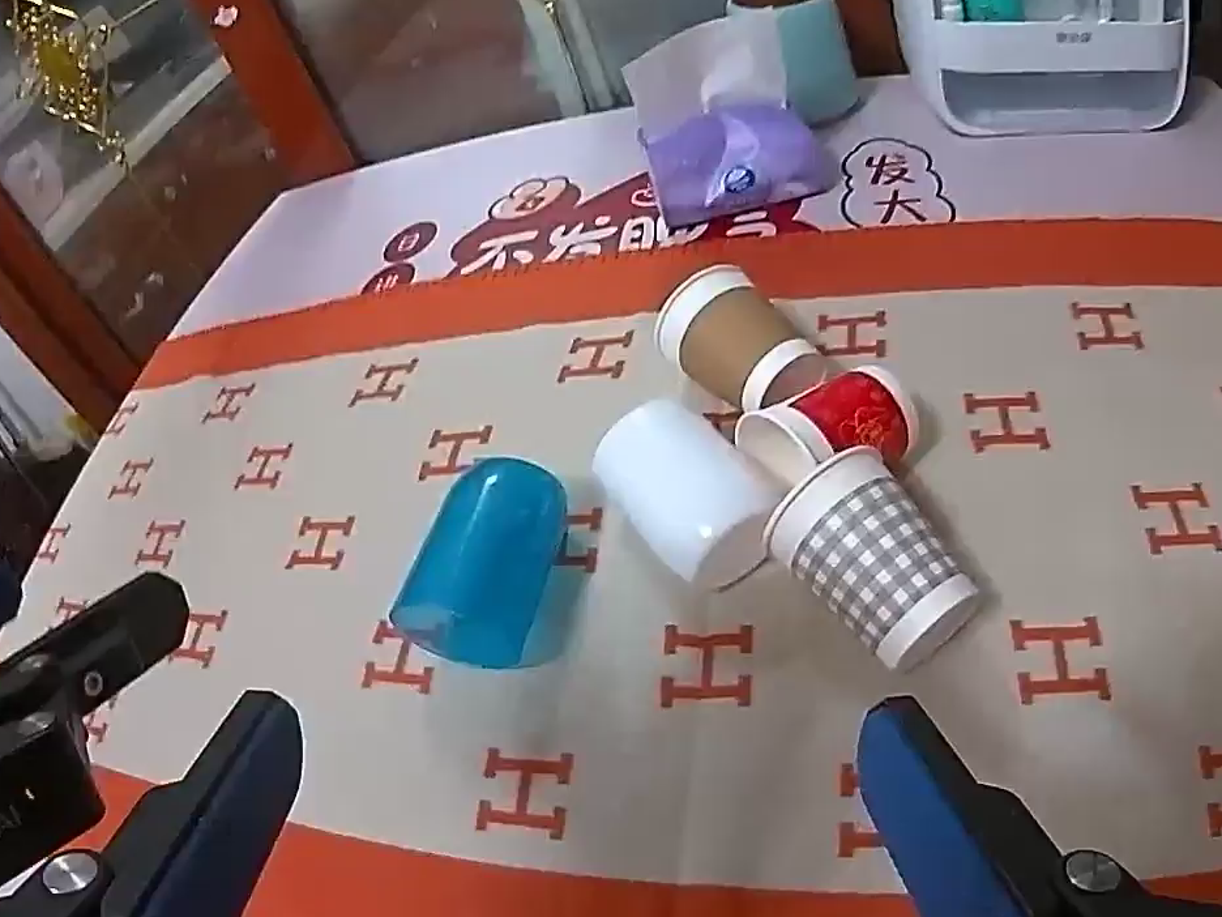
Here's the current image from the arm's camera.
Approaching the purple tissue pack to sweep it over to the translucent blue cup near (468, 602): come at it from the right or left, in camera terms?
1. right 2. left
1
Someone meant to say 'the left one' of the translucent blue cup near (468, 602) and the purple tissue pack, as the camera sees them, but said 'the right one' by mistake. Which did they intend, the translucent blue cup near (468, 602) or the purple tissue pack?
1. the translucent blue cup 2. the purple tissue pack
1
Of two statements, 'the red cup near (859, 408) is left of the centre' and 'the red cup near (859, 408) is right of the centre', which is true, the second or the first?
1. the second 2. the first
1
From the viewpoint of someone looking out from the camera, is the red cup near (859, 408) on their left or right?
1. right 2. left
1
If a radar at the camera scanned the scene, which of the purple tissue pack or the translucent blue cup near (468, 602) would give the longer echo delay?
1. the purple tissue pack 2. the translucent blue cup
1
